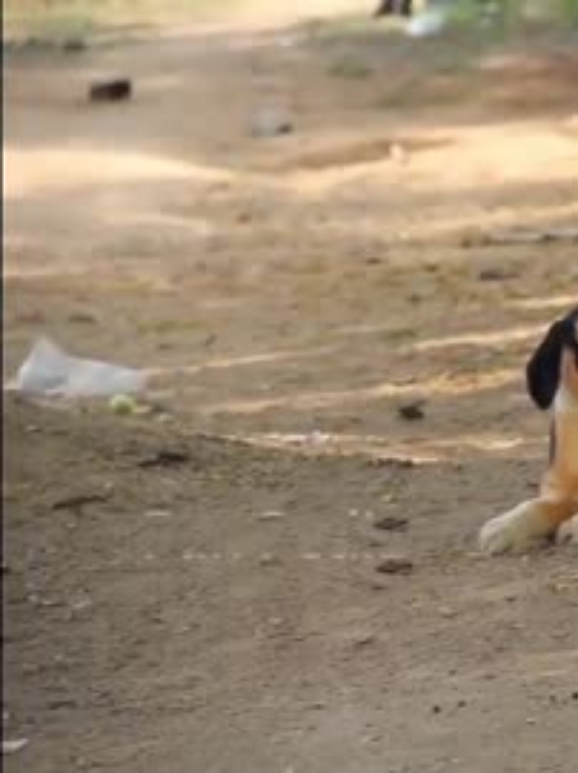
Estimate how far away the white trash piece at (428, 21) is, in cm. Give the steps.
Edges: (404, 28), (446, 18)
True size ≈ 35.0 cm
Size in the image = √((446 - 404)² + (28 - 18)²) = 43 px
Focal length ≈ 5400 px
Distance from the camera = focal length · true size / size in the image = 5400 · 35.0 / 43 = 4395.3 cm
